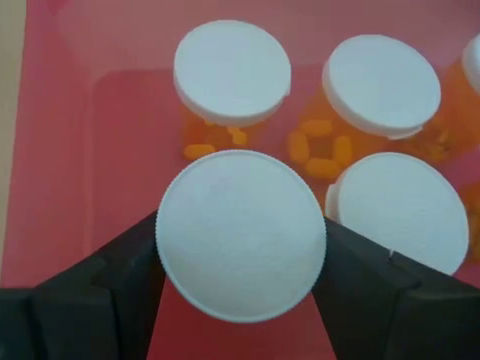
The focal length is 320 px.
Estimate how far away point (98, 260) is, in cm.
7.2
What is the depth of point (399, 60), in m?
0.129
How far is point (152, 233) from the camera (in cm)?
8.9
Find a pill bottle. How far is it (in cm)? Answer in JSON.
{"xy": [232, 65], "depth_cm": 12.2}
